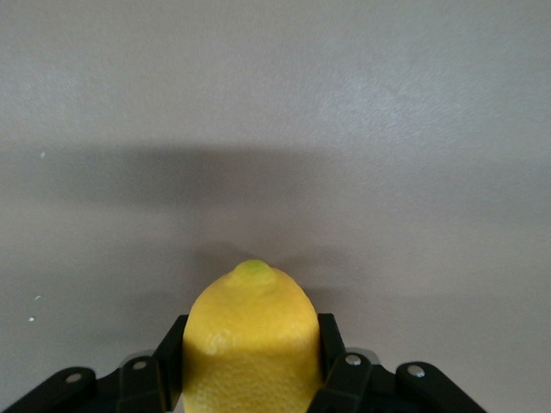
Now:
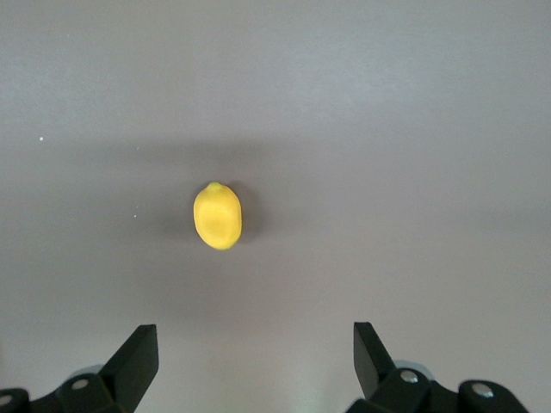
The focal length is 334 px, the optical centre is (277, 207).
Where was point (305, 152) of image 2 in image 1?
[468, 198]
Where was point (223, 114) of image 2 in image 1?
[264, 85]
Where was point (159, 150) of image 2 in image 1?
[92, 167]
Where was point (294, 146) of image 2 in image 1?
[443, 180]
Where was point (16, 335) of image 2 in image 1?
out of view
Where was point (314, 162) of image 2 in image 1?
[488, 223]
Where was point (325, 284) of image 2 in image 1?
out of view
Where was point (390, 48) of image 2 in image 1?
out of view
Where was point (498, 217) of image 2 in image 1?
out of view
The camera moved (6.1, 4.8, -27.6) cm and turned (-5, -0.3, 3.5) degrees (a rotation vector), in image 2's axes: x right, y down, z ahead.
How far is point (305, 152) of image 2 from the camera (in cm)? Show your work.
In image 1: (468, 198)
Lens distortion: small
With the camera's turn undone = (468, 198) rotated by (5, 0.3, -3.5) degrees = (470, 157)
Shift in x = 470 - 305 = 165 px
Pixels from centre = 470 - 277 = 193 px
Depth = (focal length * move right - pixels from centre * move ahead) / shift = (334 * 6.1 - 193 * (-27.6)) / 165 = (2037.4 - (-5326.8)) / 165 = 7364.2 / 165 = 44.6 cm
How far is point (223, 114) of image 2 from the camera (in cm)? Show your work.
In image 1: (264, 85)
Lens distortion: small
With the camera's turn undone = (264, 85) rotated by (5, 0.3, -3.5) degrees = (257, 52)
Shift in y = 52 - 114 = -62 px
Pixels from centre = 52 - 207 = -155 px
Depth = (focal length * move down - pixels from centre * move ahead) / shift = (334 * 4.8 - (-155) * (-27.6)) / (-62) = (1603.2 - 4278) / (-62) = -2674.8 / (-62) = 43.1 cm
